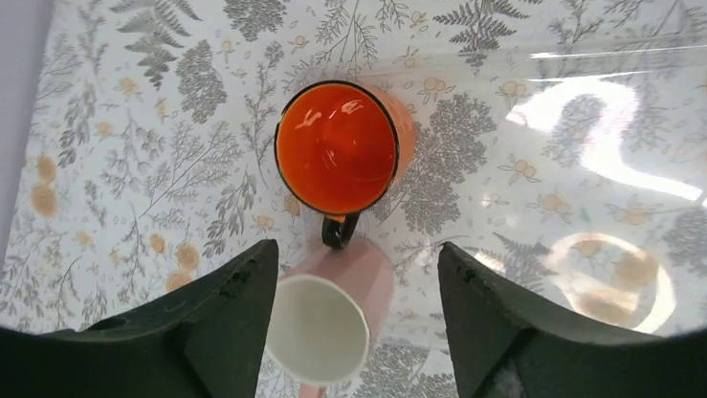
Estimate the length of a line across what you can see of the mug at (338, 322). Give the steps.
Physical size ≈ 7.6 cm
Edges: (294, 268), (368, 359)
Size in pixels = √((368 - 294)² + (359 - 268)²) = 117 px
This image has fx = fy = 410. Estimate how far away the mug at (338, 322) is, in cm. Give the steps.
Depth = focal length × physical size / size in pixels = 410 × 7.6 / 117 = 26.6 cm
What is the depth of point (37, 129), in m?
0.46
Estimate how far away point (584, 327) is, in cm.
7.3
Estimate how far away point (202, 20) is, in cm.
37.1
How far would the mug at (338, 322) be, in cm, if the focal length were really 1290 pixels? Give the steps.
Depth = focal length × physical size / size in pixels = 1290 × 7.6 / 117 = 83.8 cm
